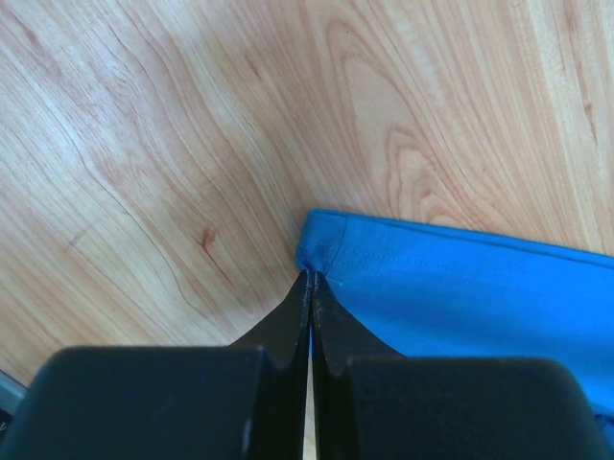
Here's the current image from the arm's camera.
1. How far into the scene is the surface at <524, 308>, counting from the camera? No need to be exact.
7 inches.
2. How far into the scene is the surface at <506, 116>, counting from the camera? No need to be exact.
6 inches.
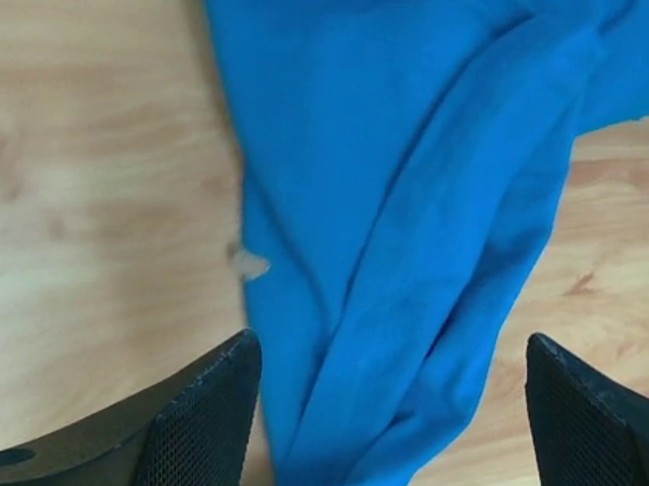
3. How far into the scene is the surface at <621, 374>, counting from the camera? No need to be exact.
13 inches.
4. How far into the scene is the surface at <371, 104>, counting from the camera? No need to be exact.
10 inches.
